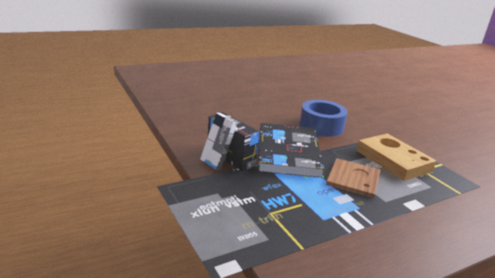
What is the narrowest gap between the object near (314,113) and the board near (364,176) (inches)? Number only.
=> 4.6
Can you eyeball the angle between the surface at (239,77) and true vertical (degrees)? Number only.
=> 90
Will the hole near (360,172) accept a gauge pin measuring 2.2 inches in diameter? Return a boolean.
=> false
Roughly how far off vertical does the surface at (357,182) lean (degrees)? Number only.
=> 90
